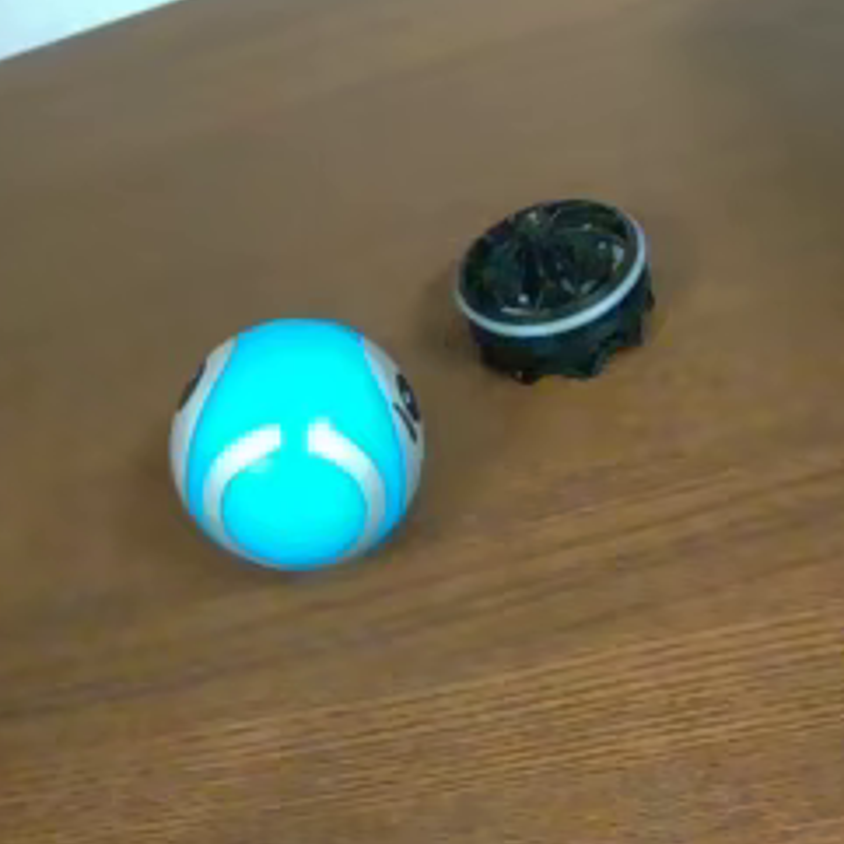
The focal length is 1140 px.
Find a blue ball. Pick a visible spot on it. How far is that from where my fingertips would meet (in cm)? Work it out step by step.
Where the fingertips would meet: at (382, 708), depth ~ 9.5 cm
Blue ball: at (295, 446), depth ~ 25.0 cm
Ahead = object depth - fingertip depth = 25.0 - 9.5 = 15.5 cm
Right of the fingertips ~ -2.1 cm
Down from the fingertips ~ -0.3 cm
Distance = sqrt(ahead**2 + right**2 + down**2) = sqrt(15.5**2 + (-2.1)**2 + (-0.3)**2) = 15.6 cm
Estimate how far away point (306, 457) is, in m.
0.251
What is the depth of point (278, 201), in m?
0.419
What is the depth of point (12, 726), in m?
0.279
